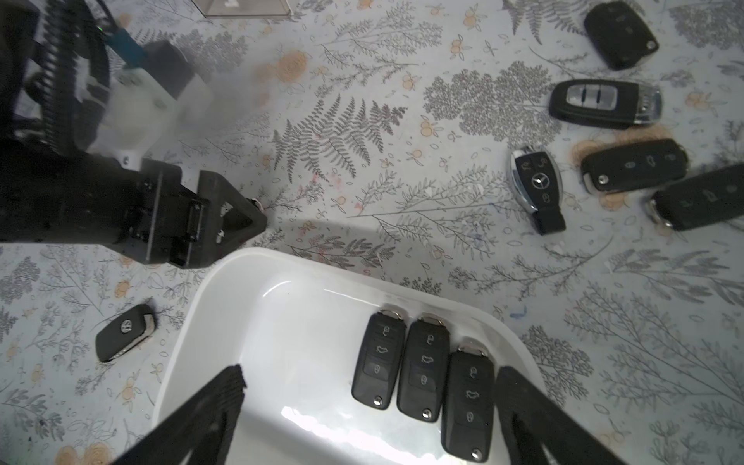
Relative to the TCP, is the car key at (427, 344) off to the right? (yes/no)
yes
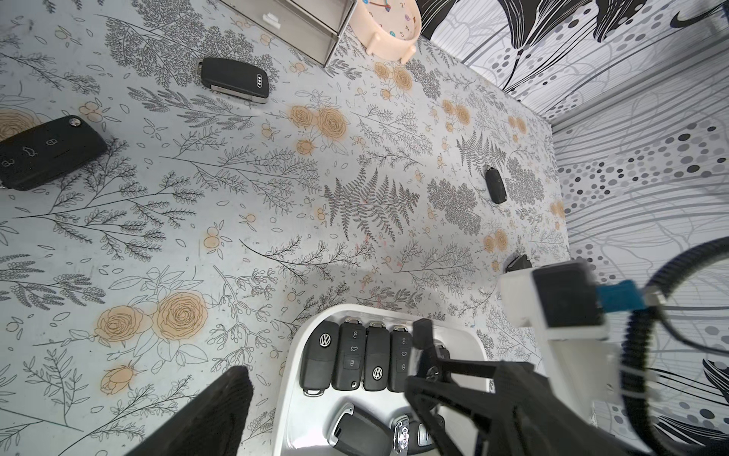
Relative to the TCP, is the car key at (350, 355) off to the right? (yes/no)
no
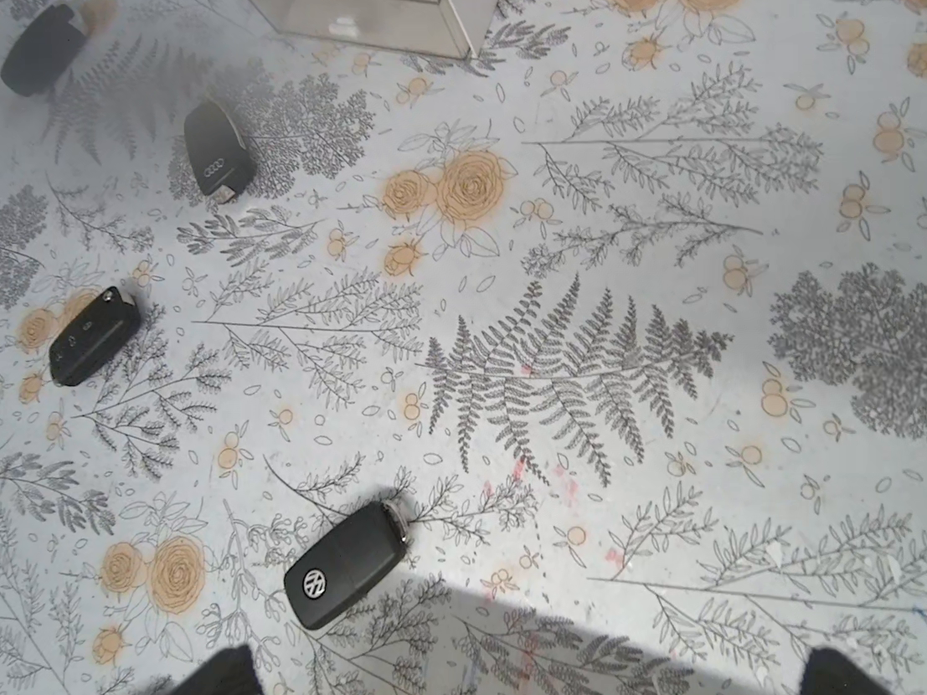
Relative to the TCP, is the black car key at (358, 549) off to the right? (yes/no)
no
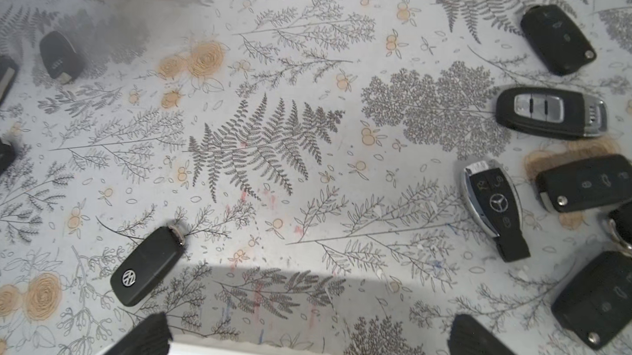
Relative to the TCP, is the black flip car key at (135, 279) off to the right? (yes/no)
no
